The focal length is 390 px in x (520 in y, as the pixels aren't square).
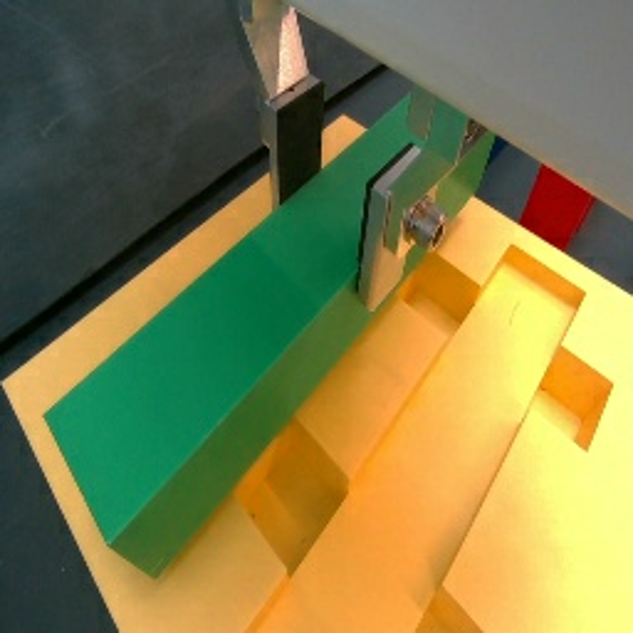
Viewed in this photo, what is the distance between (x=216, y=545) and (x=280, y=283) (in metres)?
0.07

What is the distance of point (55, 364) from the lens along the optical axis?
0.17 metres

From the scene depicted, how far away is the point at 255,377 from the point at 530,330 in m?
0.15

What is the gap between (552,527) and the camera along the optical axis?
137mm

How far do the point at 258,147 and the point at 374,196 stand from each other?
249mm

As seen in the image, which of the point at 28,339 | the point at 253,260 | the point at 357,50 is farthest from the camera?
the point at 357,50

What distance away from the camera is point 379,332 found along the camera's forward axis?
0.18 m

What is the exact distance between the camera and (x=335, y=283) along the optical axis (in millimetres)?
128

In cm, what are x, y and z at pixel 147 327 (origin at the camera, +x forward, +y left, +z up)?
(11.8, 5.0, -0.2)

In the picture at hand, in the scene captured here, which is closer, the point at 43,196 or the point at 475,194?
the point at 43,196

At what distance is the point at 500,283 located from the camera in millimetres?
206

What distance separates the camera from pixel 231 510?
0.14 meters

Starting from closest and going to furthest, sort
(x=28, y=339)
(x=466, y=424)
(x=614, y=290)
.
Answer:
(x=466, y=424)
(x=614, y=290)
(x=28, y=339)

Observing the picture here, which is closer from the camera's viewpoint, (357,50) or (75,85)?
(75,85)

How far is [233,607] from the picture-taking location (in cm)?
12.5

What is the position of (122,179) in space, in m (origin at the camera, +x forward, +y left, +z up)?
(0.274, 0.133, 0.075)

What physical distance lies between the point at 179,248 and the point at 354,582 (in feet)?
0.48

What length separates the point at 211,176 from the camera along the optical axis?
0.31 m

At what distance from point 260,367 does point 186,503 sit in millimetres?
36

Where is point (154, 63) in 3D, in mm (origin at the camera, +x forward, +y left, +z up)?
(286, 115, 143)

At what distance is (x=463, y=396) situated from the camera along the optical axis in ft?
0.57

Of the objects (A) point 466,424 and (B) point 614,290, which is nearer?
(A) point 466,424
